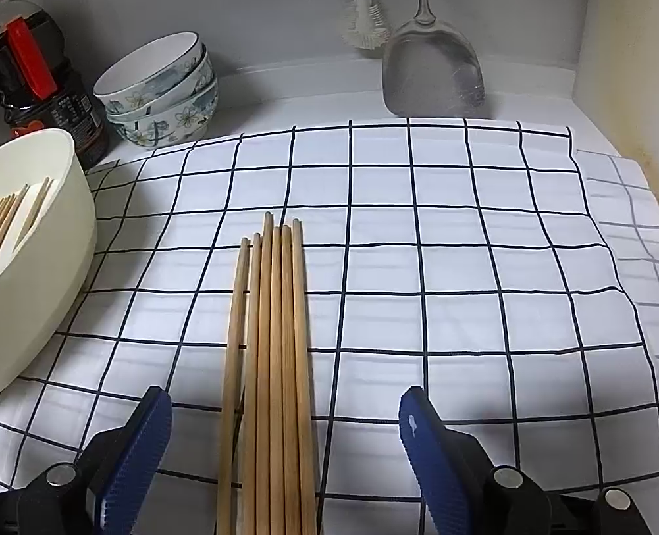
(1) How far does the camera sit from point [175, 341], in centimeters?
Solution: 22.9 cm
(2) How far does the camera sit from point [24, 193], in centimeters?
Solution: 33.3 cm
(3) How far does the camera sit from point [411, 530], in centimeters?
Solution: 15.1 cm
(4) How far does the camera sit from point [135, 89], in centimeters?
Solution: 29.5 cm
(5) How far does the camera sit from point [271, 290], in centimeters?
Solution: 24.3 cm
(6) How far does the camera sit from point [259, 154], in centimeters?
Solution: 32.1 cm
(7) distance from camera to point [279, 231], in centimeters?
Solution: 27.8 cm
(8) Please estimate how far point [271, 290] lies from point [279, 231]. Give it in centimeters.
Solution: 5.2 cm
